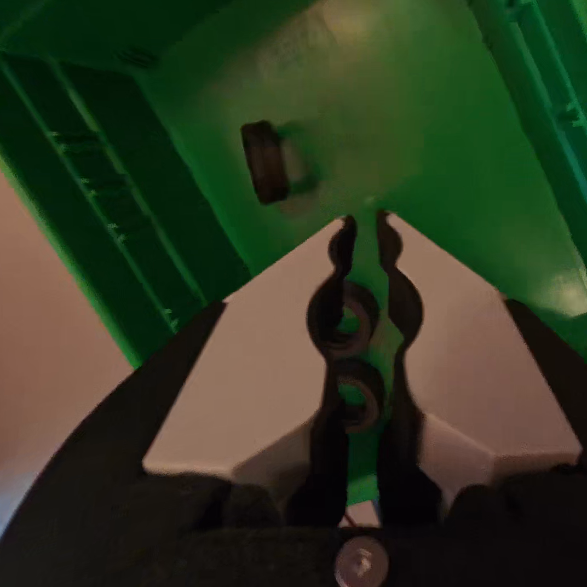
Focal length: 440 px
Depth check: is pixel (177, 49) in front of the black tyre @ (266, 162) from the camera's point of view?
No.
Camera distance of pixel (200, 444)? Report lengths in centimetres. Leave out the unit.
7.2
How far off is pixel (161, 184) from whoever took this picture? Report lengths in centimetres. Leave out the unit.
25.3
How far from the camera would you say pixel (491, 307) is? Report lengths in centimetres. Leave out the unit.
8.8
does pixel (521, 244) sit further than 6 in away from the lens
Yes.
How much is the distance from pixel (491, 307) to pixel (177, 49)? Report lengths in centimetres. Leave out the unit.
24.2
